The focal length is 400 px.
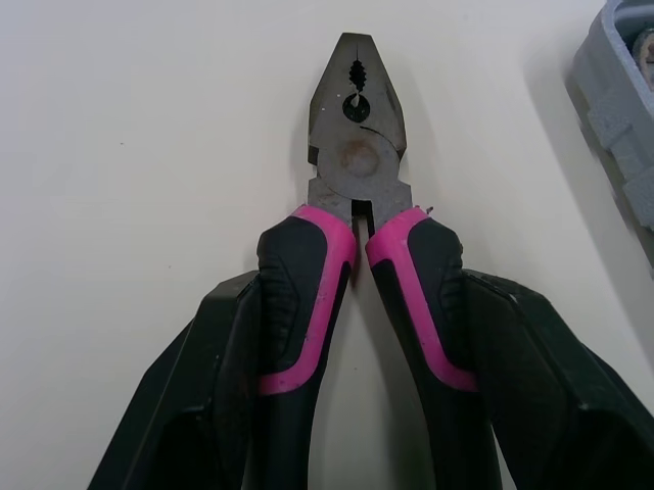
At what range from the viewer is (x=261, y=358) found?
0.083m

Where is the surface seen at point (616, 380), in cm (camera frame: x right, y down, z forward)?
(4.3, 2.0, 6.1)

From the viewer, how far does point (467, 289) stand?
0.086 metres

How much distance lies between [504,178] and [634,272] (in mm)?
44

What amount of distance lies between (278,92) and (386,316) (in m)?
0.077

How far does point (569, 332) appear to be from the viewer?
0.066 metres

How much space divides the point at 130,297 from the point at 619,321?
127 millimetres

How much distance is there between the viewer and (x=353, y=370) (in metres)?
0.096

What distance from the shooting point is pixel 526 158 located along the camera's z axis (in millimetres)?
124

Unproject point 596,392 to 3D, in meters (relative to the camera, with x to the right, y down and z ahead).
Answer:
(0.038, 0.021, 0.058)

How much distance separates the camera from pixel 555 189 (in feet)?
0.396

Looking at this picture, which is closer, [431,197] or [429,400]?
[429,400]

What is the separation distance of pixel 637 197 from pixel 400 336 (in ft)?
0.262

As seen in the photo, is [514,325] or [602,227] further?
[602,227]

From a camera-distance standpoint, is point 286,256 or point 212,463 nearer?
point 212,463

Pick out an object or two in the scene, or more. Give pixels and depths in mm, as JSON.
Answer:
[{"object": "pink-handled pliers", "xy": [353, 195], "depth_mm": 99}]

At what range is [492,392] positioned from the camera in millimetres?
77

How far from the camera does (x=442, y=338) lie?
82 millimetres
